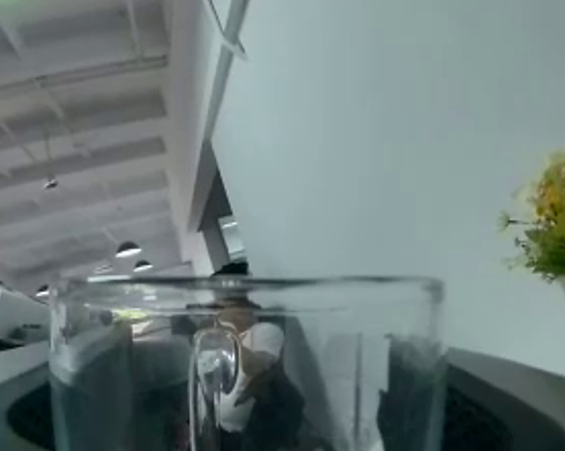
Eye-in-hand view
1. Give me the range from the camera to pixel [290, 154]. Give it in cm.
112.3 centimeters
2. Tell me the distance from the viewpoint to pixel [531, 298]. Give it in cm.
45.7 centimeters
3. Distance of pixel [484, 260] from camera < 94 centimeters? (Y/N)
Y
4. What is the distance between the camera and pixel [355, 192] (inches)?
33.2 inches
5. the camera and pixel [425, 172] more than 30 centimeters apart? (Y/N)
Y
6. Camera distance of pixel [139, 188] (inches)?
204.7 inches
